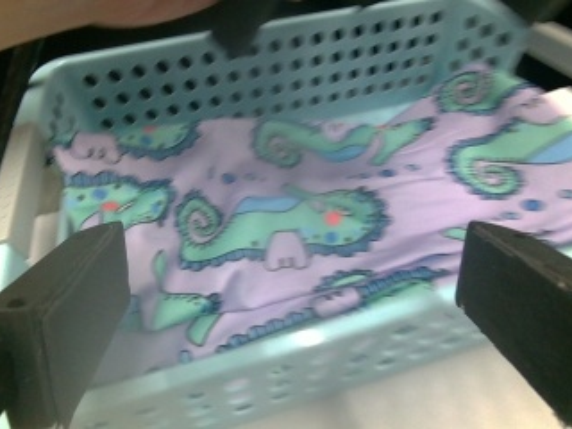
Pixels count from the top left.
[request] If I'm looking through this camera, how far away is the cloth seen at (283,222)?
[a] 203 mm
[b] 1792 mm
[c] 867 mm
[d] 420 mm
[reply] a
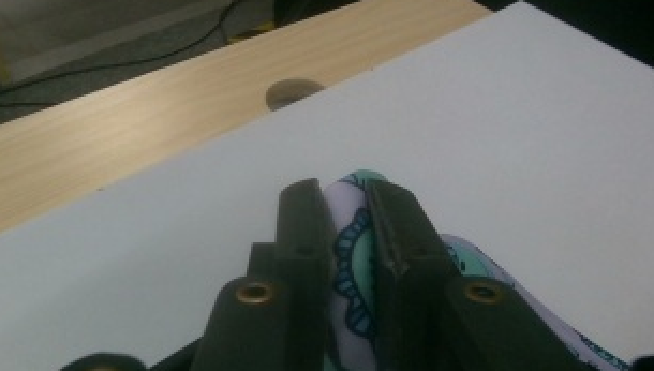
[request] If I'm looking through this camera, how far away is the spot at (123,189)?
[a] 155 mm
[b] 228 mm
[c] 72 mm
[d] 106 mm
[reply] b
